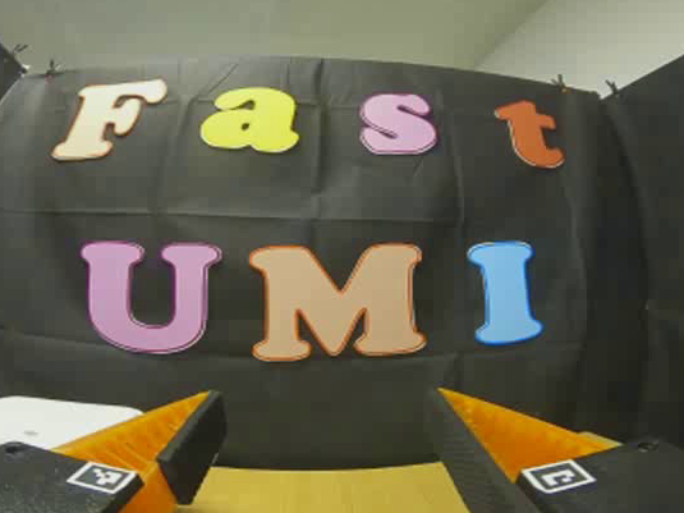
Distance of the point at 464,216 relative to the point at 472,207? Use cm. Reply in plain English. About 3.1 cm apart.
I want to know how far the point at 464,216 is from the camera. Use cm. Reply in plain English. 84.2 cm, roughly.
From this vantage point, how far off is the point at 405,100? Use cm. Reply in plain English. Estimated at 92.5 cm.
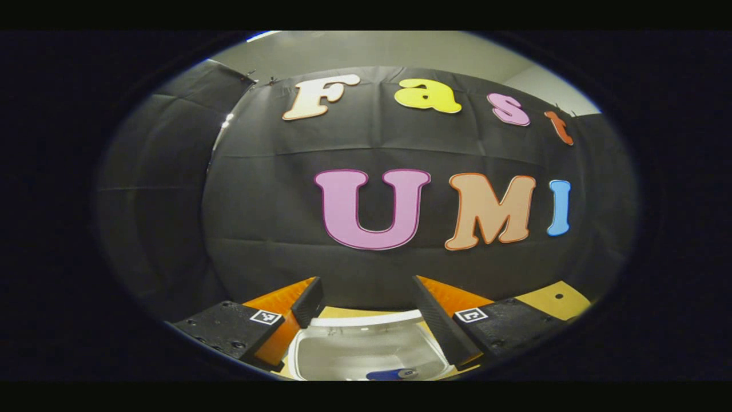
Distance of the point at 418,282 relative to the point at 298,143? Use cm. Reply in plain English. About 55.4 cm apart.
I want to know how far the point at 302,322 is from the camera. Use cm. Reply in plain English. 9.2 cm, roughly.
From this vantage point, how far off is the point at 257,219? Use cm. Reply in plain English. Estimated at 53.1 cm.
